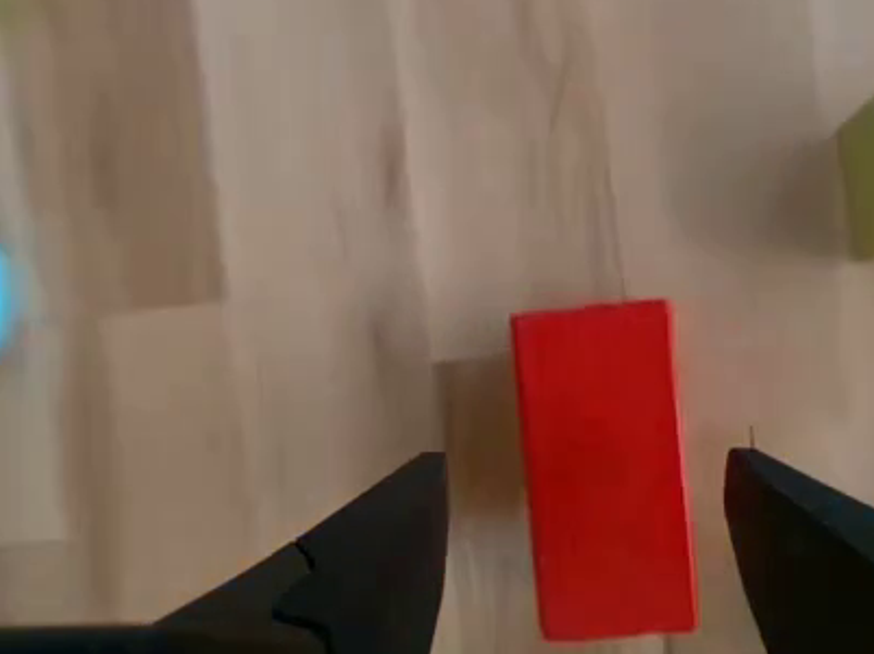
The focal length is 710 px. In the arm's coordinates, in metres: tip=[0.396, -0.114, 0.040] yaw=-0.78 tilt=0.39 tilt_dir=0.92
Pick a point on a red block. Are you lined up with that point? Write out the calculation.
Red block: pixel (594, 355)
Where the gripper would land: (592, 461)
Error right in the image ≈ -0.001 m
Error up in the image ≈ 0.019 m
Image right, in the arm's axes = (cos(yaw), sin(yaw)) = (cos(-0.78), sin(-0.78)) = (0.711, -0.703)
Image up, in the arm's axes = (-sin(yaw), cos(yaw)) = (0.703, 0.711)
Move = error right × image right + error up × image up = -0.001 × (0.711, -0.703) + 0.019 × (0.703, 0.711) = (0.013, 0.014) m
Target = tip + move = (0.396, -0.114) + (0.013, 0.014) = (0.409, -0.100) m
Distance to move = √(0.013² + 0.014²) = 0.019 m
Lined up (within 0.02 m)? 0.019 < 0.02, so yes
